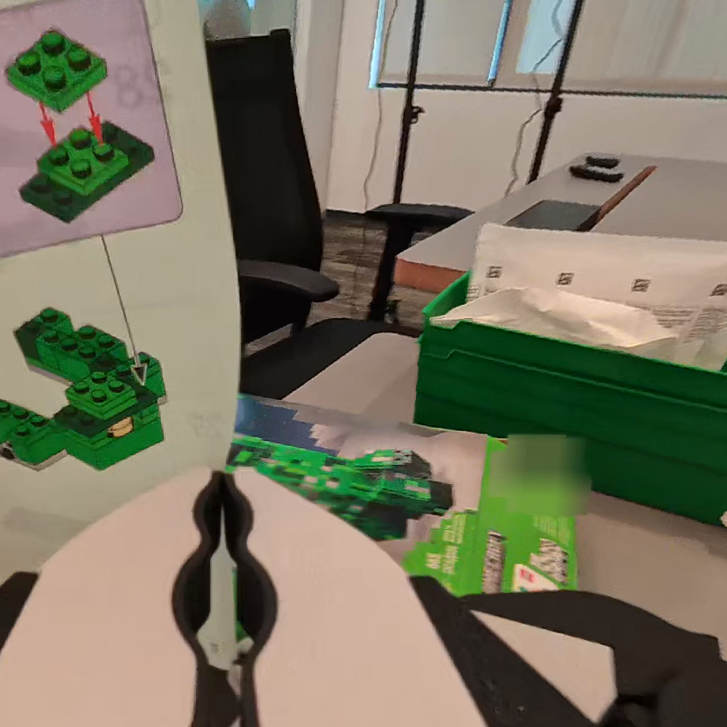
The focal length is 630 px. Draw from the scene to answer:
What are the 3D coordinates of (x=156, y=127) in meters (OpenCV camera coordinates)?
(-0.037, -0.040, 0.119)

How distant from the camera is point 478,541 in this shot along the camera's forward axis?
39.8 cm

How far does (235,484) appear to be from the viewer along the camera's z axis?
0.376 feet

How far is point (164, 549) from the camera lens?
0.093m

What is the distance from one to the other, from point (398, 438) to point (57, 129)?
16.22 inches

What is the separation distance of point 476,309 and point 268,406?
20.2cm

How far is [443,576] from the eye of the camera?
1.176 feet

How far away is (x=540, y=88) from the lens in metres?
4.148

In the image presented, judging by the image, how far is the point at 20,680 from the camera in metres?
0.064

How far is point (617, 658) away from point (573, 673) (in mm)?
14

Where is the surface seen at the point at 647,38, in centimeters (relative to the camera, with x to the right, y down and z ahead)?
(129.3, -146.6, 394.0)

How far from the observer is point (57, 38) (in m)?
0.111

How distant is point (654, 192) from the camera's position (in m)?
1.443

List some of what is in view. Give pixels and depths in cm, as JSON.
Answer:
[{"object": "black office chair", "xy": [265, 188], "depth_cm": 138.1}]
